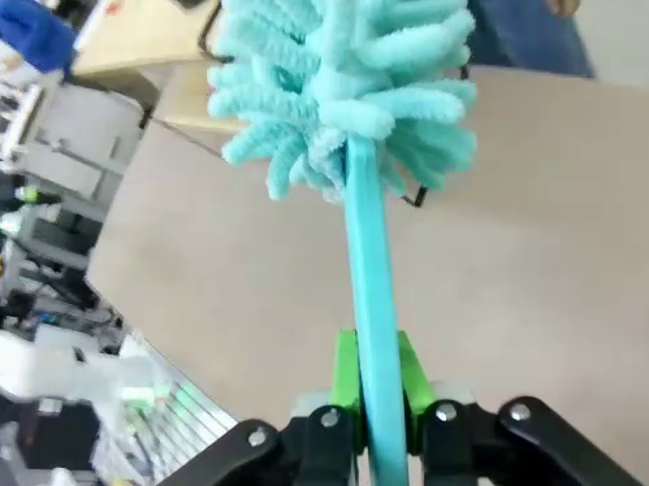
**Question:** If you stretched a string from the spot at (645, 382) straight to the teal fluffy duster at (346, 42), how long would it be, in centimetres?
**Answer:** 44.5

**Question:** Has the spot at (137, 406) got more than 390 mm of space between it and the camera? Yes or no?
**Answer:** yes

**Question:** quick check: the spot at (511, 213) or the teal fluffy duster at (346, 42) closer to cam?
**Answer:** teal fluffy duster at (346, 42)

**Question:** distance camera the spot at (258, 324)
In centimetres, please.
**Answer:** 69.0

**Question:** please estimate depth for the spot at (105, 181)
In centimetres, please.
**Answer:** 311.6

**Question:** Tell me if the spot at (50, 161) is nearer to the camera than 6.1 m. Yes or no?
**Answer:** yes

